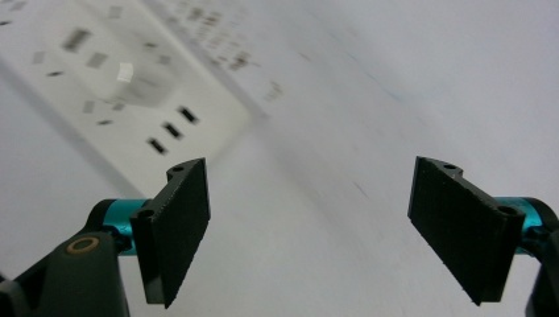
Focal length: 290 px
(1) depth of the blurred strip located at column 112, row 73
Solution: 17.7 centimetres
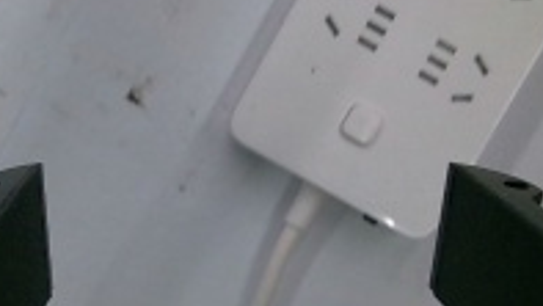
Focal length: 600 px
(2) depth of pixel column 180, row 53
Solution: 24.9 centimetres
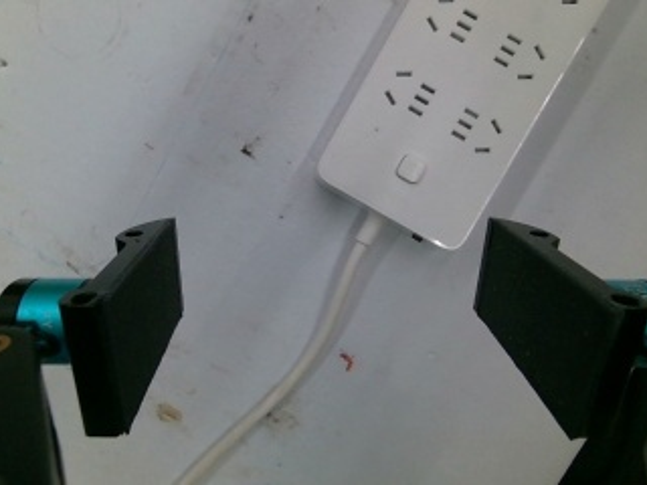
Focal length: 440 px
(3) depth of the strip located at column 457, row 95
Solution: 22.4 centimetres
